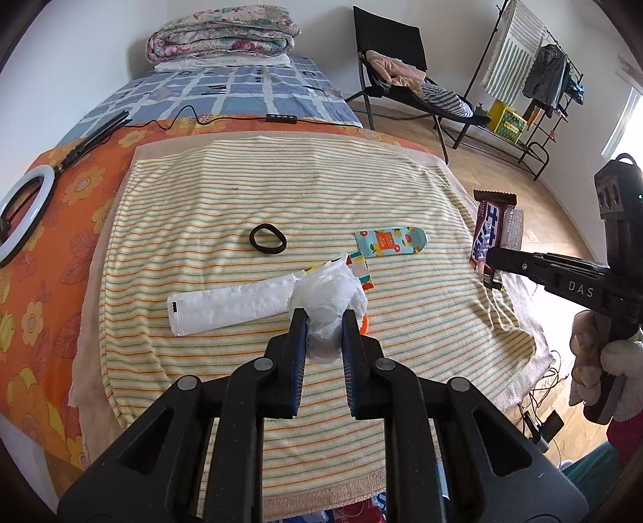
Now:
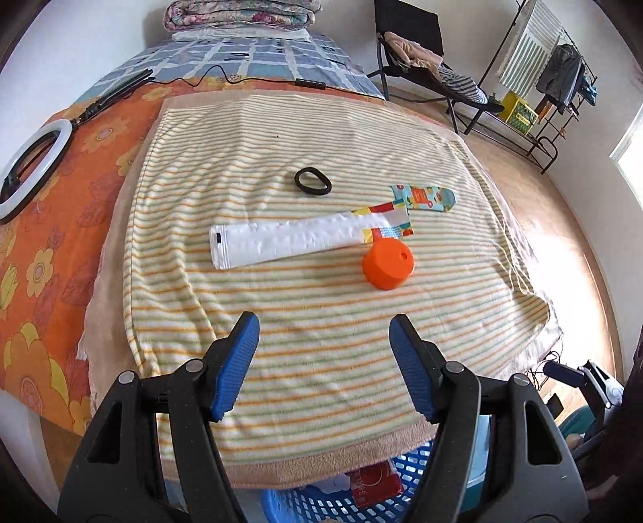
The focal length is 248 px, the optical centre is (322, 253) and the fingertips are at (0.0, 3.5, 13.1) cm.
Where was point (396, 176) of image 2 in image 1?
[361, 220]
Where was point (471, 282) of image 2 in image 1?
[440, 329]
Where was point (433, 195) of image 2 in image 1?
[401, 238]
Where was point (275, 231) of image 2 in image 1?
[226, 299]
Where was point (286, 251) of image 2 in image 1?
[236, 319]
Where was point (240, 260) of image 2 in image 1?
[194, 328]
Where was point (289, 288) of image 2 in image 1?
[240, 354]
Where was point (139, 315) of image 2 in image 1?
[113, 375]
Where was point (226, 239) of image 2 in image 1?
[181, 309]
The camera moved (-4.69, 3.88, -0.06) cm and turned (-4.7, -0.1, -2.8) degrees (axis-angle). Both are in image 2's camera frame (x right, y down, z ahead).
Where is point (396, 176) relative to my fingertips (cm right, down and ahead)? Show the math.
In image 1: (361, 220)
Lens distortion: too large to triangulate
Estimated depth ≈ 31.9 cm
Right of the camera ≈ 10.2 cm
Down from the camera ≈ -10.5 cm
Offset = (right, down, depth) - fingertips = (10.2, -10.5, 31.9) - (0.0, 3.5, 13.1) = (10.2, -14.0, 18.8) cm
If I closed now, would that point be between the fingertips? no
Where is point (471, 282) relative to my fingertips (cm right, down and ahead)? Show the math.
In image 1: (440, 329)
Lens distortion: too large to triangulate
Estimated depth ≈ 26.0 cm
Right of the camera ≈ 18.0 cm
Down from the camera ≈ 3.5 cm
Offset = (right, down, depth) - fingertips = (18.0, 3.5, 26.0) - (0.0, 3.5, 13.1) = (18.0, 0.0, 12.9) cm
If I closed now, would that point be between the fingertips? no
